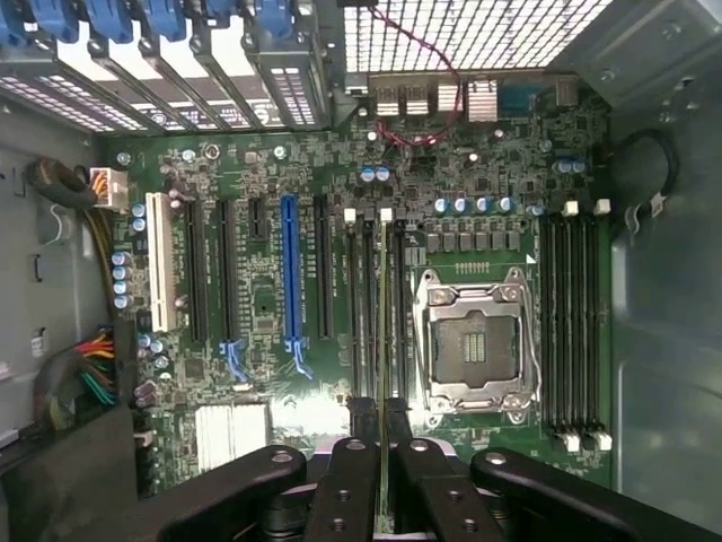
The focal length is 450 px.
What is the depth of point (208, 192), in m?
0.286
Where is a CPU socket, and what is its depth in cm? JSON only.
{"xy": [477, 364], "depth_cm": 28.9}
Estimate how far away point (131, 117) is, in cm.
24.9
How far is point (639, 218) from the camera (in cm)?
26.4
